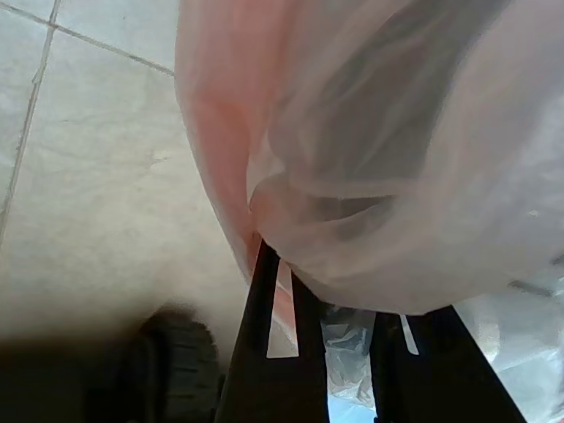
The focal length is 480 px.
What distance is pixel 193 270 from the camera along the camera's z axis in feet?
1.69

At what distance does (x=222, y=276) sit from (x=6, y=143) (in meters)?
0.25

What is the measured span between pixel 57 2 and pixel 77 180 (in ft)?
0.47

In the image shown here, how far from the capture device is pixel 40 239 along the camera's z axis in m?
0.44

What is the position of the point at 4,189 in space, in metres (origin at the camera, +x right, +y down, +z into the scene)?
(-0.228, -0.018, 0.393)

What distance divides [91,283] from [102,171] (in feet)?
0.49

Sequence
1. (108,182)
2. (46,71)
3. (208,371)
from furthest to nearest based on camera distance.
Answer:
(208,371) → (108,182) → (46,71)

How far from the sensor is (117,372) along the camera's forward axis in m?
0.53

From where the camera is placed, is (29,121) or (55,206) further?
(55,206)

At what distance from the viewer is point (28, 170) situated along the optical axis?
385mm

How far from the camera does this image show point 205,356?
0.50 metres

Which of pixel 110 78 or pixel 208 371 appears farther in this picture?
pixel 208 371

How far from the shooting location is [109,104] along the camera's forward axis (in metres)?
0.36

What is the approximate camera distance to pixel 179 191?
433 millimetres

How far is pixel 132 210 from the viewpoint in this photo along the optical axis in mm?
437

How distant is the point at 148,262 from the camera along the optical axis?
488 mm

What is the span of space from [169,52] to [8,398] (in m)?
0.36

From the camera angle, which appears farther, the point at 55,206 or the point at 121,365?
the point at 121,365

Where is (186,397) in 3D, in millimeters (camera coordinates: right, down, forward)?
(-94, 183, 461)

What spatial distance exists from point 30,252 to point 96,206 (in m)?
0.09

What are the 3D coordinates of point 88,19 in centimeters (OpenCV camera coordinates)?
(-12.6, -12.5, 31.7)

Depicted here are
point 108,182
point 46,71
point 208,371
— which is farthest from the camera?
point 208,371

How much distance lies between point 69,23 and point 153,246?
223 mm
